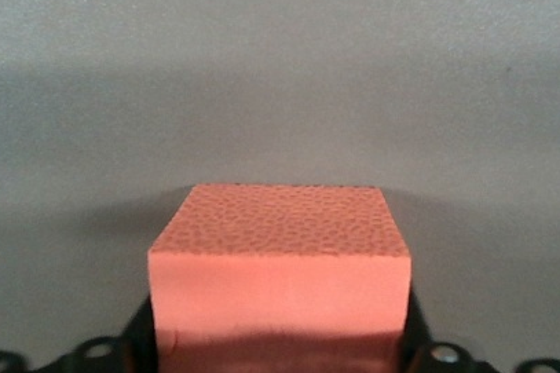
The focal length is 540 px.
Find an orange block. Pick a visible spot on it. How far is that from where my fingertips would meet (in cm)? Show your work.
Where the fingertips would meet: pixel (286, 321), depth ≈ 16.4 cm
Orange block: pixel (280, 282), depth ≈ 12.1 cm
Ahead = object depth - fingertip depth = 12.1 - 16.4 = -4.3 cm
Right of the fingertips ≈ 0.1 cm
Down from the fingertips ≈ -2.5 cm
Total distance = √(ahead² + right² + down²) = √((-4.3)² + 0.1² + (-2.5)²) = 5.0 cm
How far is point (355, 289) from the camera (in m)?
0.122
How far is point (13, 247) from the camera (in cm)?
17.3
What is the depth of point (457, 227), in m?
0.175
